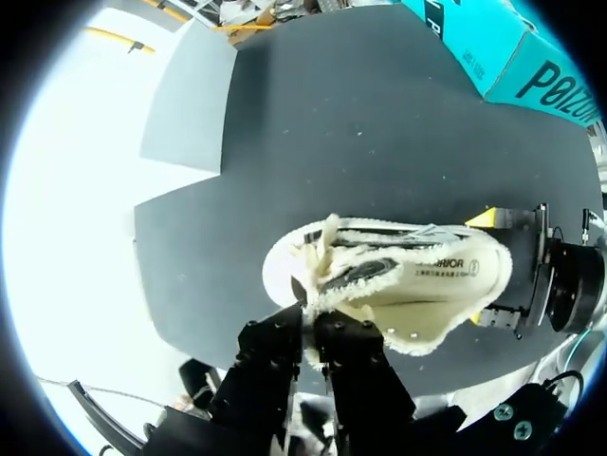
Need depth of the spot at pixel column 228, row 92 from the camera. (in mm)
268 mm
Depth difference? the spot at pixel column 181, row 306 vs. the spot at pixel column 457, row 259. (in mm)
182 mm
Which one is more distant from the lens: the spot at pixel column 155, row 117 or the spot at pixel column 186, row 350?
The spot at pixel column 186, row 350
